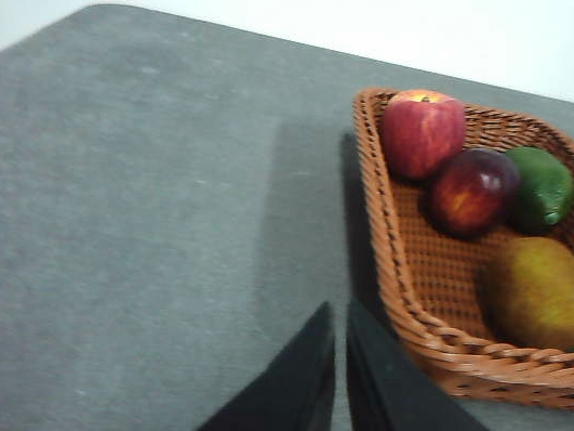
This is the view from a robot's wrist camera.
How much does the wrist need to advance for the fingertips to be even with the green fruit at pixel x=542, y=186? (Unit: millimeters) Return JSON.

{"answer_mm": 231}

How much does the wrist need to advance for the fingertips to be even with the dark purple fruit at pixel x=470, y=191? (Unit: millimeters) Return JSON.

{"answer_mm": 205}

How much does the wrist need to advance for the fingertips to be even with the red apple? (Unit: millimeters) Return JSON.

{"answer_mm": 257}

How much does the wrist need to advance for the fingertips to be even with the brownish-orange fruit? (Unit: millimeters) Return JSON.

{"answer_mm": 124}

